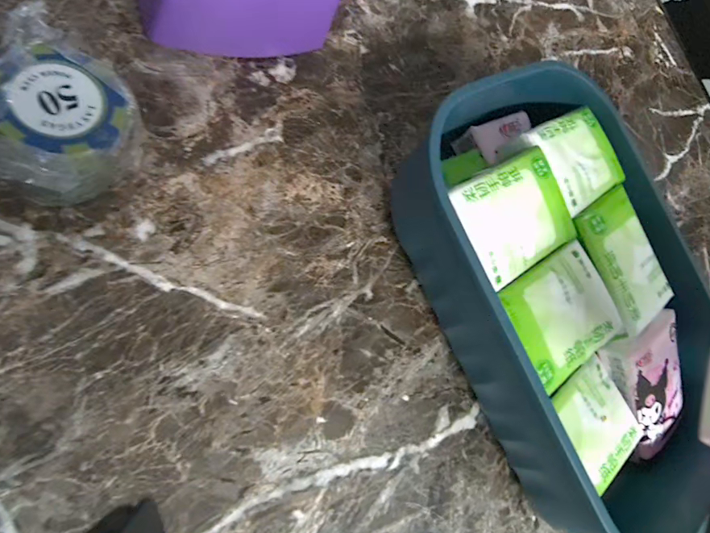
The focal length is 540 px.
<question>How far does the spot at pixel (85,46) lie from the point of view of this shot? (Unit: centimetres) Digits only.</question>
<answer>26</answer>
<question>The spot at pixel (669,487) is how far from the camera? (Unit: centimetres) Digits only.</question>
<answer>28</answer>
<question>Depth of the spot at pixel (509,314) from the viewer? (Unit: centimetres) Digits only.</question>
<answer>25</answer>
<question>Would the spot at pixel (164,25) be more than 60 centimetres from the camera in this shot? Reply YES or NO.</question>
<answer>NO</answer>
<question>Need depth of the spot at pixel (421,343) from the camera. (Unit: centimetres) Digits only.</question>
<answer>29</answer>
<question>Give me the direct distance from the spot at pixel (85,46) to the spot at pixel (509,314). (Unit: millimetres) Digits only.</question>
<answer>223</answer>
